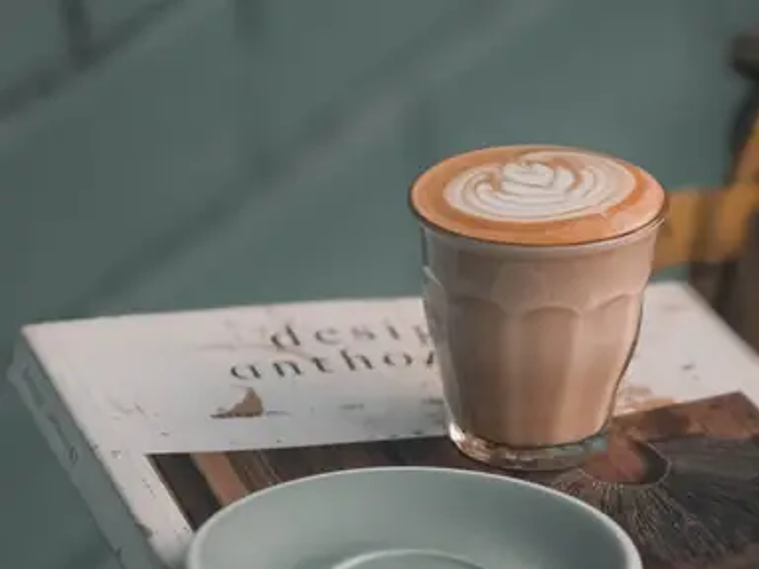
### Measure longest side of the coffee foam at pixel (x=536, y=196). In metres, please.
Roughly 0.087 m.

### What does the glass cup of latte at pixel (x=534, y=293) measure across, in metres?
Roughly 0.075 m.

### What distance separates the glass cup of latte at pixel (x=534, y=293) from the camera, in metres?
Roughly 0.787 m.

